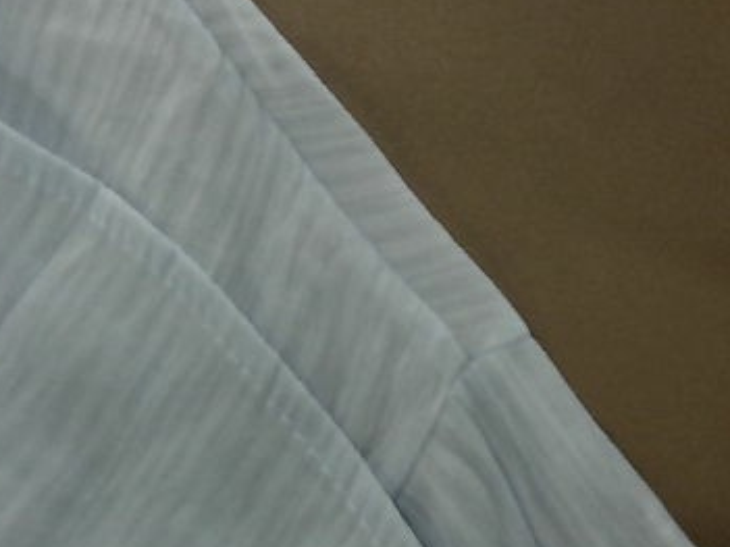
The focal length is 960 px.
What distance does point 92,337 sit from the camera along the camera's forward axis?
177mm

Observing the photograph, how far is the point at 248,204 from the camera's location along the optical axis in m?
0.176

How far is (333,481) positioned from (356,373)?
1.9 cm

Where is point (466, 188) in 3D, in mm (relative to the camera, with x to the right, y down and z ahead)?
(18, -15, 169)

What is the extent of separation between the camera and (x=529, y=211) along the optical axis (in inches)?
6.56

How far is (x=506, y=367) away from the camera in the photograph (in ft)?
0.535

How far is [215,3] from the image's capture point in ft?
0.596

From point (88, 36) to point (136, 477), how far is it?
0.280 feet

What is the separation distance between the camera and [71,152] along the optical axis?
184mm

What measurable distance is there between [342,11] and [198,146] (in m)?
0.037

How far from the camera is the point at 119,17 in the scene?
7.29 inches

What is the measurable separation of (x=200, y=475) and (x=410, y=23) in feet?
0.294

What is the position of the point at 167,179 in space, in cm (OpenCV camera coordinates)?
(-3.7, -1.8, 17.9)

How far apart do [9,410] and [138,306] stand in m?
0.031

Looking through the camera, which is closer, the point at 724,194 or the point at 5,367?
the point at 724,194

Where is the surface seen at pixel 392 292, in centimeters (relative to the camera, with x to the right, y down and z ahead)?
(0.5, 0.3, 16.9)

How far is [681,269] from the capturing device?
0.160 meters

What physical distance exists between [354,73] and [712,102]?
6.2 cm

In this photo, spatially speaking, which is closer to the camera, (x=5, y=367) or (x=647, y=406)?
(x=647, y=406)

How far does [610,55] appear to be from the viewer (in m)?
0.166
